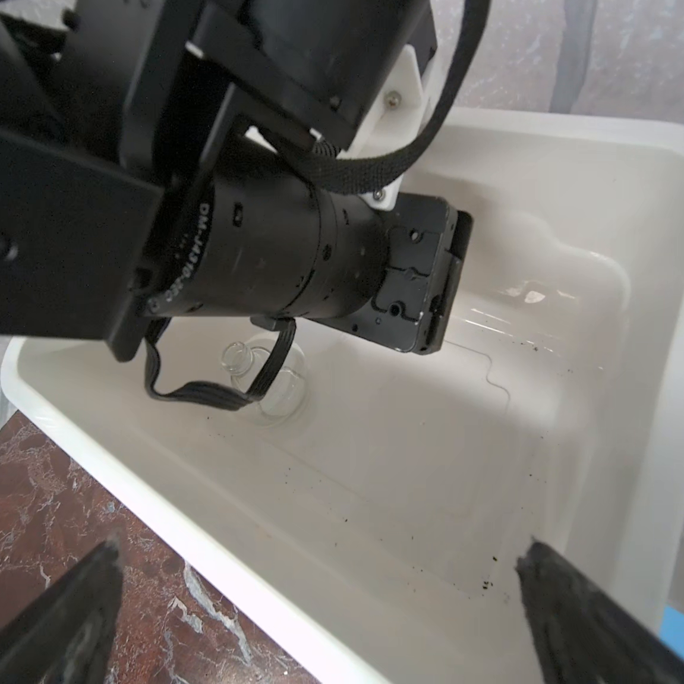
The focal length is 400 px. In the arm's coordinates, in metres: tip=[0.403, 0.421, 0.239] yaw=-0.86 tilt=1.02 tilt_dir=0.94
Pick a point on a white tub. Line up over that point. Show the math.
White tub: at (360, 519)
Going straight down, the gripper lands at: (421, 569)
Offset right in the image ≈ -0.041 m
Offset up in the image ≈ 0.032 m
Image right, in the arm's axes = (cos(yaw), sin(yaw)) = (cos(-0.86), sin(-0.86)) = (0.652, -0.758)
Image up, in the arm's axes = (-sin(yaw), cos(yaw)) = (0.758, 0.652)
Move = offset right * image right + offset up * image up = -0.041 * (0.652, -0.758) + 0.032 * (0.758, 0.652) = (-0.002, 0.052) m
New position = tip + move = (0.403, 0.421) + (-0.002, 0.052) = (0.401, 0.473) m
Length of the move = sqrt((-0.002)^2 + 0.052^2) = 0.052 m
Already lined up (within 0.02 m)? 0.052 >= 0.02, so no
